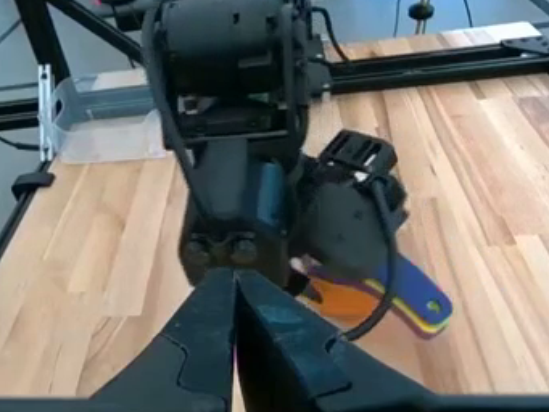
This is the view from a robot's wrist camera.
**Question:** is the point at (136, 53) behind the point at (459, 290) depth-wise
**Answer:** yes

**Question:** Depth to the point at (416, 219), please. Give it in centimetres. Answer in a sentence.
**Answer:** It's roughly 59.6 centimetres from the lens.

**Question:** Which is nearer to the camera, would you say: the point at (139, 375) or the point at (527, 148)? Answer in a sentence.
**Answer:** That's the point at (139, 375).

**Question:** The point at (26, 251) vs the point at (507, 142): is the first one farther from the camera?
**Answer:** no

